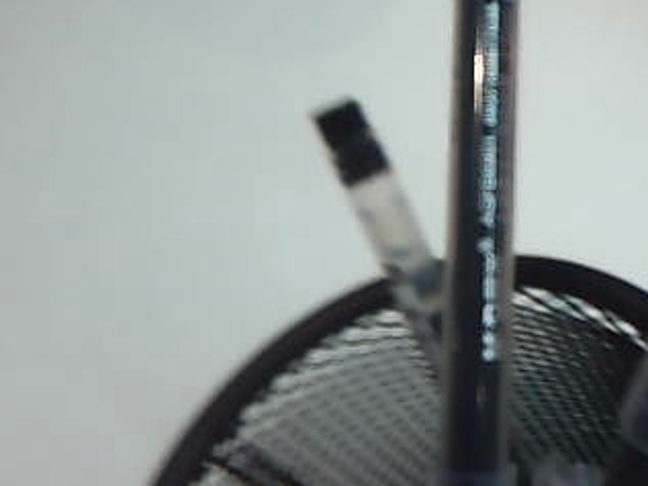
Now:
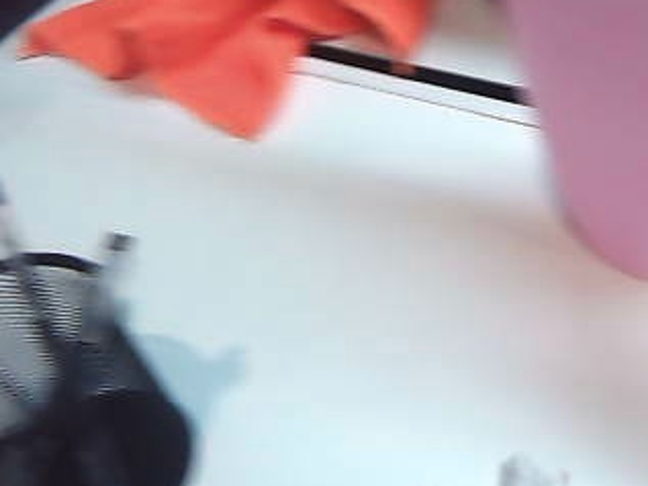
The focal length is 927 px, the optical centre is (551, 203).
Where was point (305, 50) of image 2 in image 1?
out of view
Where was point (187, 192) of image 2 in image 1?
out of view
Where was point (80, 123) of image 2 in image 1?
out of view
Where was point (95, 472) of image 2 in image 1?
out of view
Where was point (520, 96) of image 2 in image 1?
out of view
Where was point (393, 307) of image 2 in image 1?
out of view
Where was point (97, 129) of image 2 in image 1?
out of view
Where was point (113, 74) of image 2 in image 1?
out of view
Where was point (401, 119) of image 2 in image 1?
out of view
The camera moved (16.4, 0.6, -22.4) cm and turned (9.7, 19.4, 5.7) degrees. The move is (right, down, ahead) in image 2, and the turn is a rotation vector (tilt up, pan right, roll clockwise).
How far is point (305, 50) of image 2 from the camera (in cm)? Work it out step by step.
Match in image 1: out of view, so can't triangulate
Depth ≈ 59.7 cm
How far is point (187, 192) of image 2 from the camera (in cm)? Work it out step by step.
Match in image 1: out of view, so can't triangulate
Depth ≈ 52.1 cm
